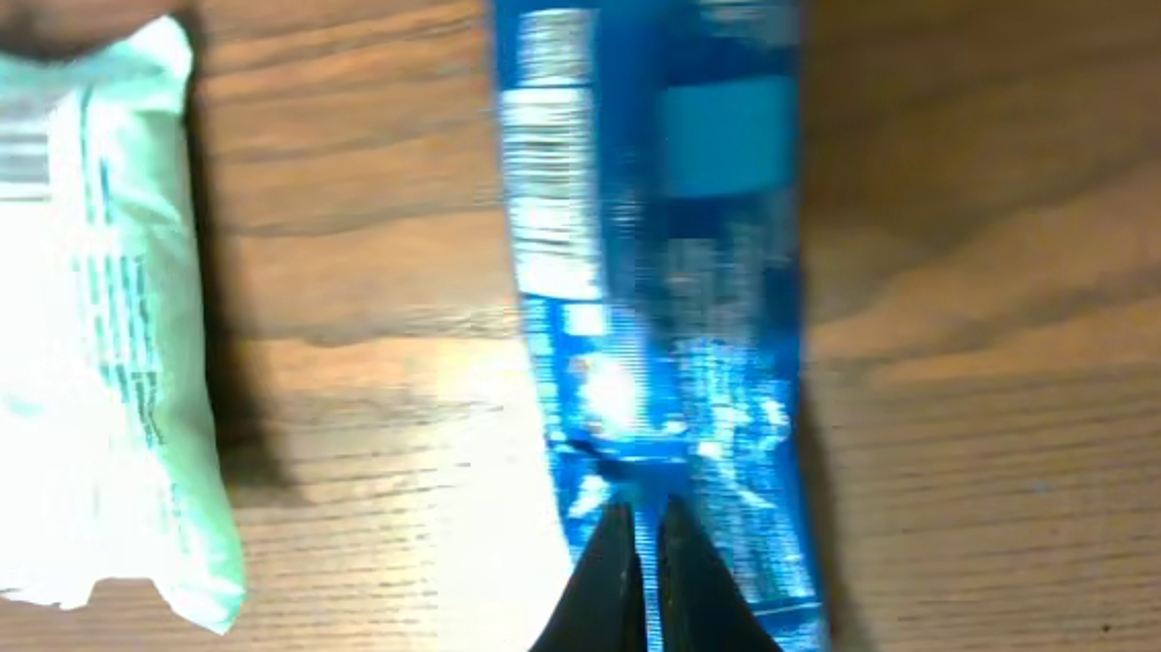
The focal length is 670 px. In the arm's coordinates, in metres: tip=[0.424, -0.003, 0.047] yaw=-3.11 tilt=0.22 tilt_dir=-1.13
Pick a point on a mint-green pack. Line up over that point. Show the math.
Mint-green pack: at (103, 504)
Going straight down, the gripper lands at: (649, 426)
Error right in the image ~ -0.113 m
Error up in the image ~ -0.015 m
Image right, in the arm's axes = (cos(yaw), sin(yaw)) = (cos(-3.11), sin(-3.11)) = (-1.000, -0.032)
Image up, in the arm's axes = (-sin(yaw), cos(yaw)) = (0.032, -1.000)
Move = error right * image right + error up * image up = -0.113 * (-1.000, -0.032) + (-0.015) * (0.032, -1.000) = (0.113, 0.019) m
New position = tip + move = (0.424, -0.003) + (0.113, 0.019) = (0.537, 0.016) m
Length of the move = sqrt(0.113**2 + 0.019**2) = 0.115 m
Lined up already (within 0.02 m)? 0.115 >= 0.02, so no
